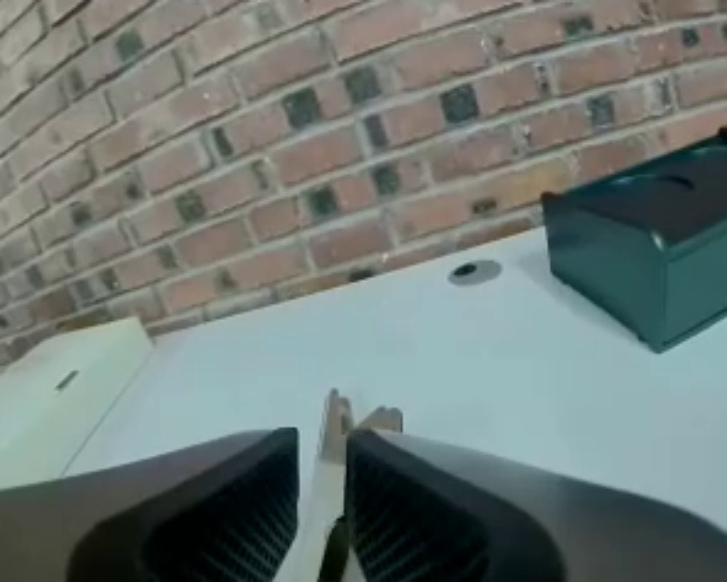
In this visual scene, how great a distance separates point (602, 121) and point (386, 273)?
0.35m

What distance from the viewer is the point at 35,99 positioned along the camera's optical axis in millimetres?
390

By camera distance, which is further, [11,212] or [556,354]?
[11,212]

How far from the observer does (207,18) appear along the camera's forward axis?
35.8 cm

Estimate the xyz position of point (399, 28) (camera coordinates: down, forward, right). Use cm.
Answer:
(-30.2, 36.8, 4.7)

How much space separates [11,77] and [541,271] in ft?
2.58

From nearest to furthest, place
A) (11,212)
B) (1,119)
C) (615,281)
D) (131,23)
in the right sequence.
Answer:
(615,281), (131,23), (1,119), (11,212)

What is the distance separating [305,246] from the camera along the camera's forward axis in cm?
48.7

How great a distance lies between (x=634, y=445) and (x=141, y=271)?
60.0 cm

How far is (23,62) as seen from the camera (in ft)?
1.19

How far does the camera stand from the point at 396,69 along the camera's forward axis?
0.39 m

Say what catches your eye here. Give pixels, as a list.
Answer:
- clip [330, 524]

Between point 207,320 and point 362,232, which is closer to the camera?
point 362,232

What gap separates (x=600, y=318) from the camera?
26.8cm

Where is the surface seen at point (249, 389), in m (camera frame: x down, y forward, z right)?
(0.097, 0.349, -0.109)

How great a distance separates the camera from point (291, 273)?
505 mm

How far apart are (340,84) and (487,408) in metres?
0.37

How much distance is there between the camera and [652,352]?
219mm
